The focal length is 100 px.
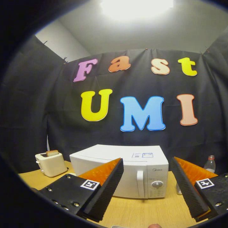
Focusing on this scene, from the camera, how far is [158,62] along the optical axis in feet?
2.62

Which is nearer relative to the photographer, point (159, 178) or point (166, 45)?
point (159, 178)

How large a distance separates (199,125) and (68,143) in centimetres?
111.5

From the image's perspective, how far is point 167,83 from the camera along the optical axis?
2.391ft

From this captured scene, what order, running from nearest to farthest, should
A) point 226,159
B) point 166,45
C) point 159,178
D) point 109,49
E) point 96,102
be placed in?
point 159,178 < point 226,159 < point 96,102 < point 166,45 < point 109,49

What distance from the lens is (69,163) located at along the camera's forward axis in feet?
2.43

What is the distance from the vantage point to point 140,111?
0.74 meters

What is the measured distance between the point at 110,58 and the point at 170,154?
1.18 metres

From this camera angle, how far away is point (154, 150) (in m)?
0.41

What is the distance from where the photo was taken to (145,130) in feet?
2.32

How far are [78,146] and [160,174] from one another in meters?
0.75

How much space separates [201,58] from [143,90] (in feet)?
2.61

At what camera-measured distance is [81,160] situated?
35.6cm

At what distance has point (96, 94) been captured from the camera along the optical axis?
2.935 ft

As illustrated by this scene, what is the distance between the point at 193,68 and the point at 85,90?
1058 millimetres

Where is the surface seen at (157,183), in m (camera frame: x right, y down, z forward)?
(0.124, 0.274, 0.254)

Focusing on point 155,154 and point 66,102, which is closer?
point 155,154

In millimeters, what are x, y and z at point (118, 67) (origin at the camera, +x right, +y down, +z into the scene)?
(12, -497, 901)

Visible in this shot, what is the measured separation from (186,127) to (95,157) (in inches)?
25.62

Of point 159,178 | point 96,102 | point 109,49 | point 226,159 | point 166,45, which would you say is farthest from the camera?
point 109,49

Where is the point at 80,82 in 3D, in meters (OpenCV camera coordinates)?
(-0.366, -0.357, 0.983)

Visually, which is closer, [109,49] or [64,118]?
[64,118]

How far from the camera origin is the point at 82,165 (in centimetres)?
35.2
